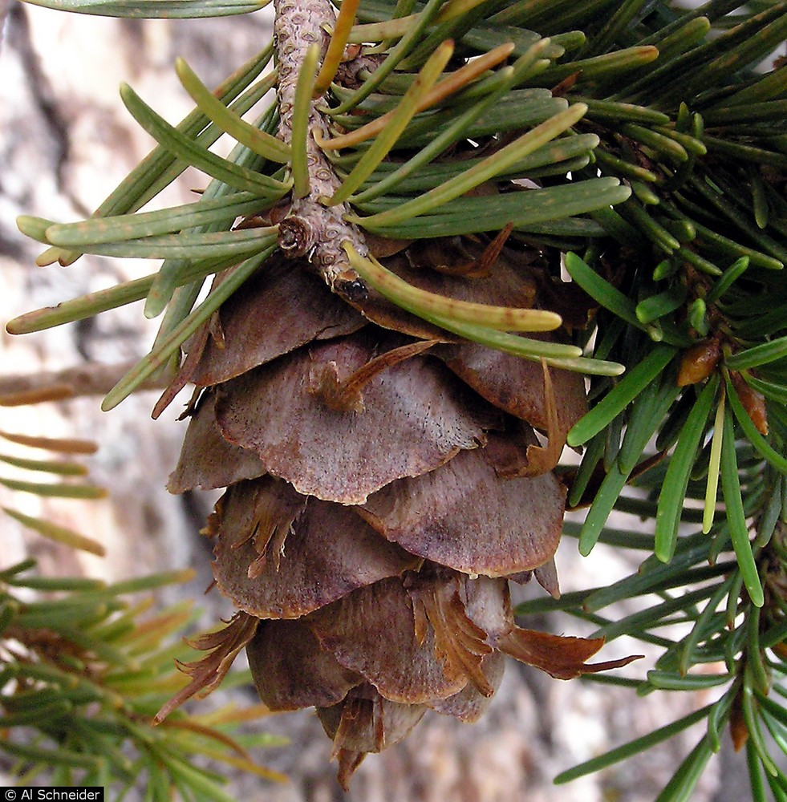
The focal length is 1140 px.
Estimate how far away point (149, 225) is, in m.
0.11
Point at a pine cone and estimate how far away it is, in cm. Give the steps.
Position in the image: (382, 492)
Opposite edges: (390, 259), (390, 744)
Span in the image = 744 - 259 = 485 px
Real span ~ 5.4 cm
Depth = focal length * real span / span in the image = 1140 * 5.4 / 485 = 12.7 cm
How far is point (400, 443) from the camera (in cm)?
12.2
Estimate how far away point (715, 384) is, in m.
0.13
